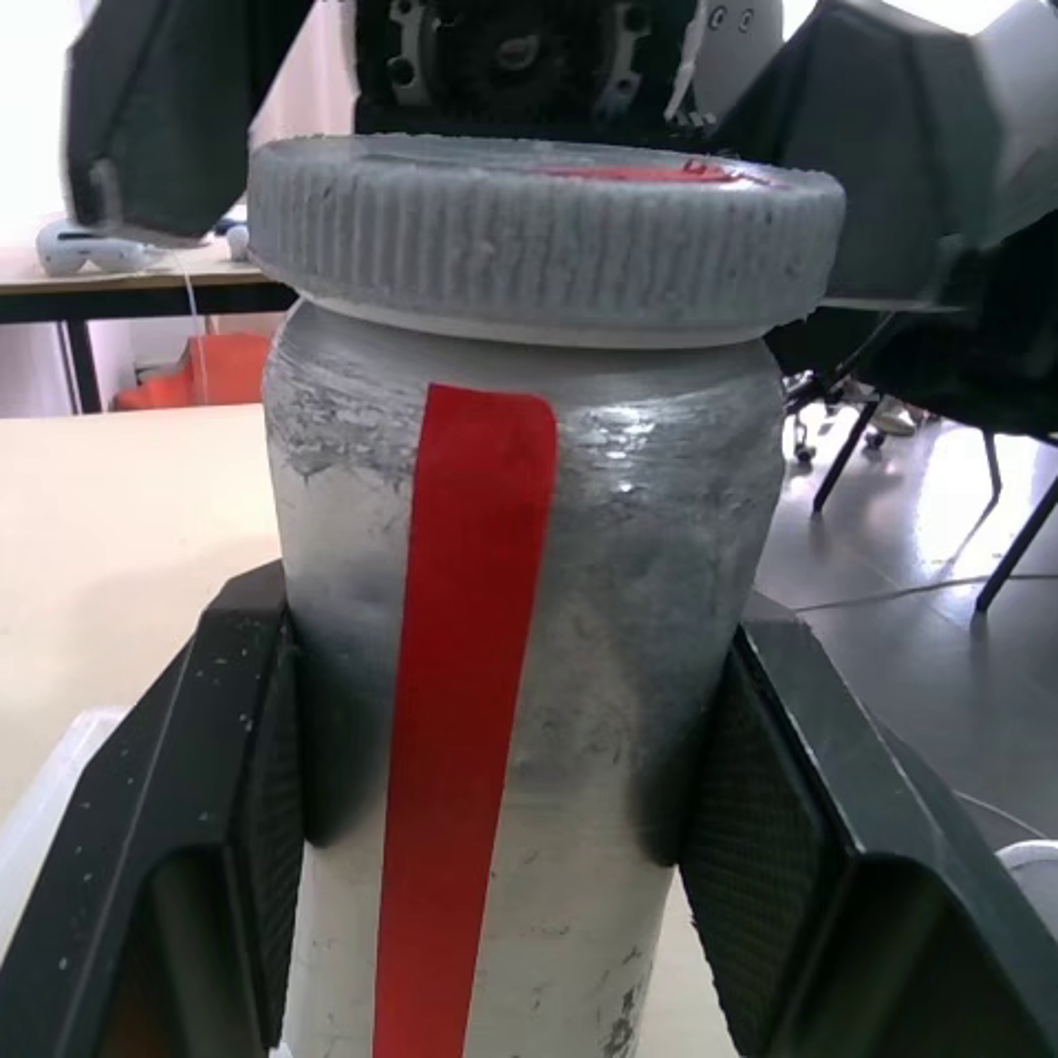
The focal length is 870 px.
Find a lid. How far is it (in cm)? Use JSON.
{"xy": [514, 241], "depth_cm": 5.6}
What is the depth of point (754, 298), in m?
0.060
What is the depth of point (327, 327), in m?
0.067
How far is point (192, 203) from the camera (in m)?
0.095
